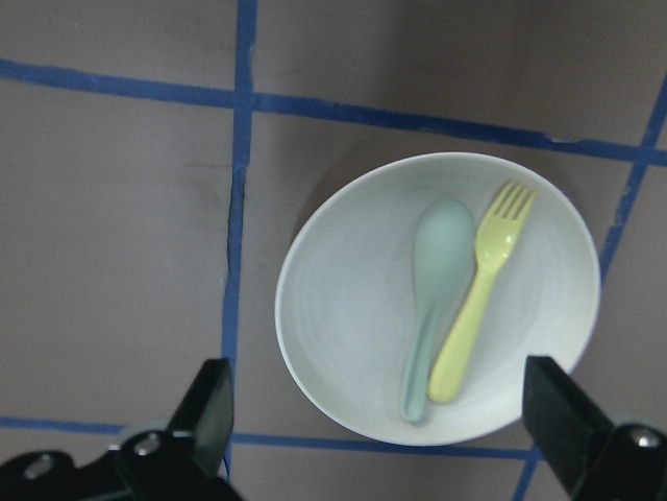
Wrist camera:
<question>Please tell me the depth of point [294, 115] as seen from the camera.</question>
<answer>268 mm.</answer>
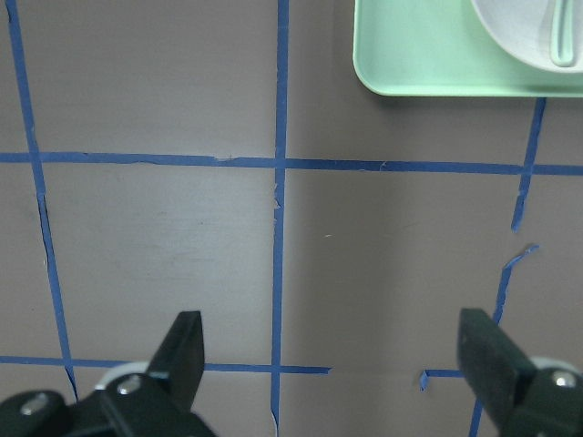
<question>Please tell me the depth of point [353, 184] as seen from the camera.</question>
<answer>418 mm.</answer>
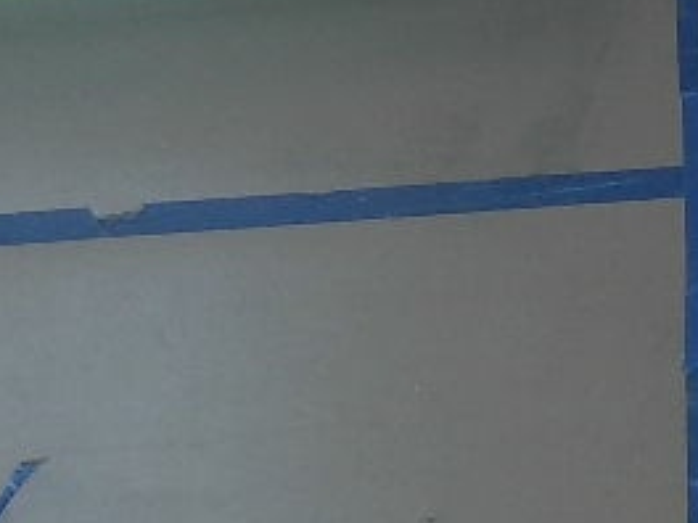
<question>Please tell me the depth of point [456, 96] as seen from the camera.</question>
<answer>377 mm.</answer>
